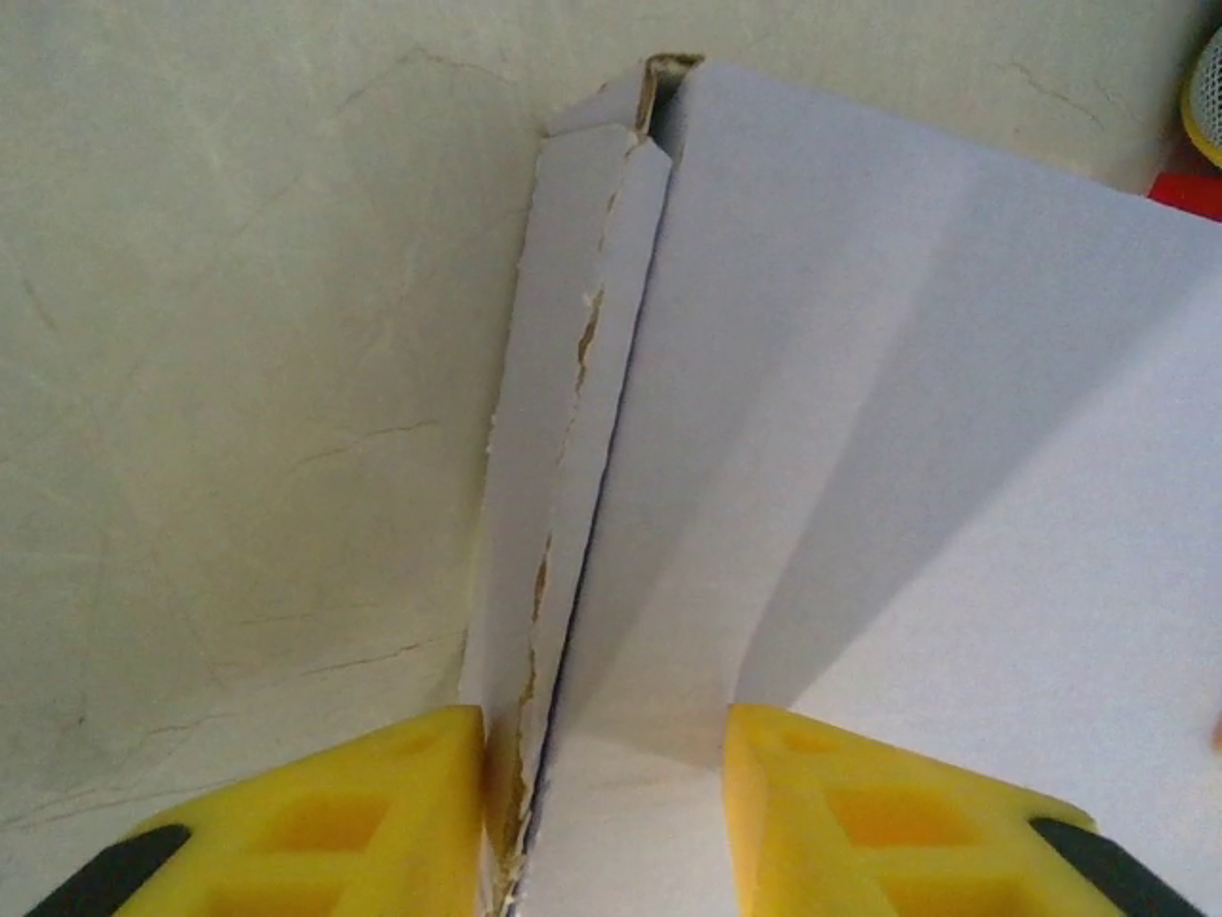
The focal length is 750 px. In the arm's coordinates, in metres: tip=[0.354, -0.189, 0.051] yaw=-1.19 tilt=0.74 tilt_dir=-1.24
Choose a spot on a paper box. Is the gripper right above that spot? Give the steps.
Paper box: pixel (898, 491)
Going straight down, the gripper lands at: (606, 744)
Offset right in the image ≈ 0.042 m
Offset up in the image ≈ 0.025 m
Image right, in the arm's axes = (cos(yaw), sin(yaw)) = (cos(-1.19), sin(-1.19)) = (0.372, -0.928)
Image up, in the arm's axes = (-sin(yaw), cos(yaw)) = (0.928, 0.372)
Move = offset right × image right + offset up × image up = 0.042 × (0.372, -0.928) + 0.025 × (0.928, 0.372) = (0.039, -0.030) m
Goal = tip + move = (0.354, -0.189) + (0.039, -0.030) = (0.393, -0.219) m
Distance to move = √(0.039² + (-0.030)²) = 0.049 m
Lined up (within 0.02 m)? 0.049 ≥ 0.02, so no
